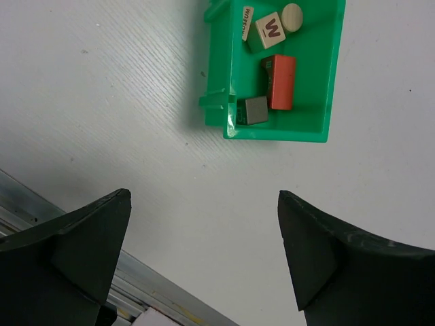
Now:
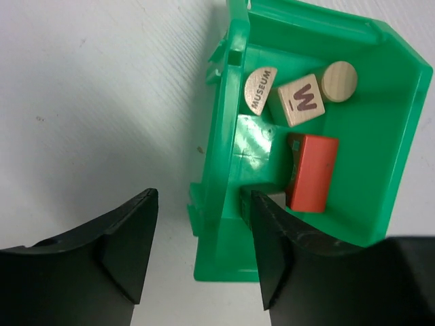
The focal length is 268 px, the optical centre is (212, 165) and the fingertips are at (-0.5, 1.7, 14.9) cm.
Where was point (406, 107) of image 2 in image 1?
[333, 26]
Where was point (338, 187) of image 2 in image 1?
[299, 89]
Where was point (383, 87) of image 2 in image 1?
[319, 16]
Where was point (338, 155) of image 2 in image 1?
[296, 68]
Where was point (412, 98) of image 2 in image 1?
[336, 18]
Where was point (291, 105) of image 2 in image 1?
[264, 33]
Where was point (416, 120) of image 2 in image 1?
[340, 32]
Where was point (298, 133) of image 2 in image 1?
[268, 56]
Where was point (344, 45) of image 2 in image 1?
out of view
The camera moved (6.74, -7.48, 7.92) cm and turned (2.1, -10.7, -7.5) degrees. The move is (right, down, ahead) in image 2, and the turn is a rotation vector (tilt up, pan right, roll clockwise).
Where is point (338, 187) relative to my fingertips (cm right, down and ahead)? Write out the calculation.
Match in image 1: (299, 89)
Lens distortion: small
Corrected for the turn = (299, 89) rotated by (-2.1, 10.7, 7.5) degrees = (367, 110)
Parallax in y = 110 − 187 = -77 px
Pixels from centre = 110 − 165 = -55 px
Depth = (focal length × move down − pixels from centre × move ahead) ÷ parallax = (268 × (-7.48) − (-55) × 7.92) ÷ (-77) = (-2004.64 − (-435.6)) ÷ (-77) = -1569.04 ÷ (-77) = 20.4 cm
Right of the camera = (x − centre x) × depth ÷ focal length = (338 − 212) × 20.4 ÷ 268 = 9.6 cm
Down from the camera = (y − centre y) × depth ÷ focal length = (187 − 165) × 20.4 ÷ 268 = 1.7 cm
Offset = (right, down, depth) − fingertips = (9.6, 1.7, 20.4) − (-0.5, 1.7, 14.9) = (10.1, 0.0, 5.5) cm
Between the fingers? no
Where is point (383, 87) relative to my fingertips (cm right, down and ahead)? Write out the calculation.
Match in image 1: (319, 16)
Lens distortion: small
Corrected for the turn = (319, 16) rotated by (-2.1, 10.7, 7.5) degrees = (400, 33)
Parallax in y = 33 − 87 = -54 px
Pixels from centre = 33 − 165 = -132 px
Depth = (focal length × move down − pixels from centre × move ahead) ÷ parallax = (268 × (-7.48) − (-132) × 7.92) ÷ (-54) = (-2004.64 − (-1045.44)) ÷ (-54) = -959.2 ÷ (-54) = 17.8 cm
Right of the camera ≈ 11.5 cm
Down from the camera ≈ -5.3 cm
Offset = (right, down, depth) − fingertips = (11.5, -5.3, 17.8) − (-0.5, 1.7, 14.9) = (12.0, -7.0, 2.9) cm
Between the fingers? no
